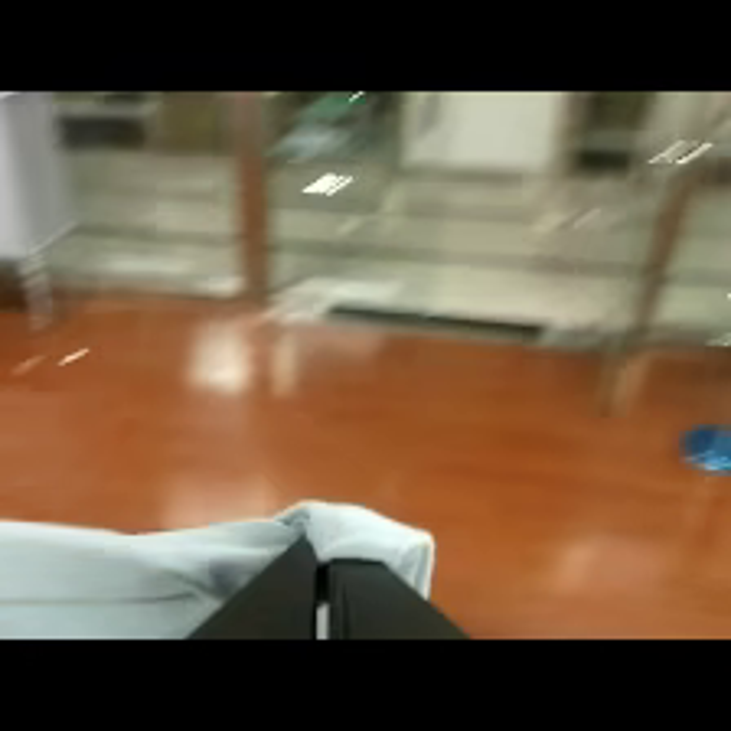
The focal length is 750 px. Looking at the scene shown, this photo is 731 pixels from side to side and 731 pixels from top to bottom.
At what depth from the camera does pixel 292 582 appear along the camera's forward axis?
159mm
